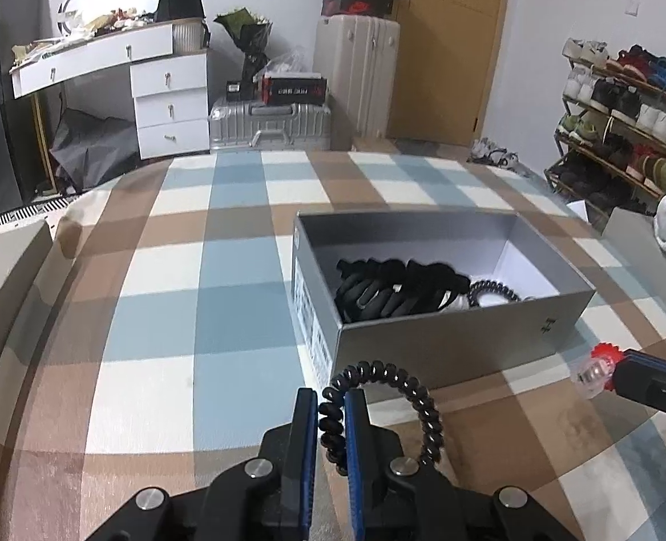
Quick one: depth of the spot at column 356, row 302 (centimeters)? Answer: 18.5 cm
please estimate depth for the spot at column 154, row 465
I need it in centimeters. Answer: 13.8 cm
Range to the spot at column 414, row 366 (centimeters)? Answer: 16.9 cm
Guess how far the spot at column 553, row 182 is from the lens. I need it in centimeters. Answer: 147.3 cm
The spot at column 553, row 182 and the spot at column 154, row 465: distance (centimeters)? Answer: 187.1 cm
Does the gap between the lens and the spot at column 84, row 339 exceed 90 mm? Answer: yep
